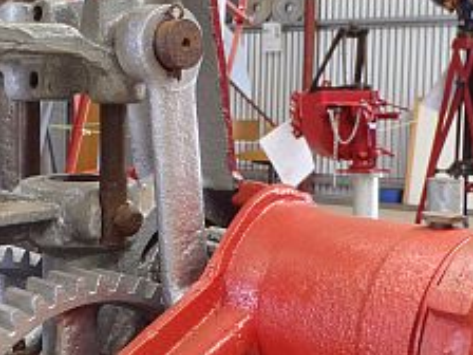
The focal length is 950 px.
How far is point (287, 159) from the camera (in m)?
2.427
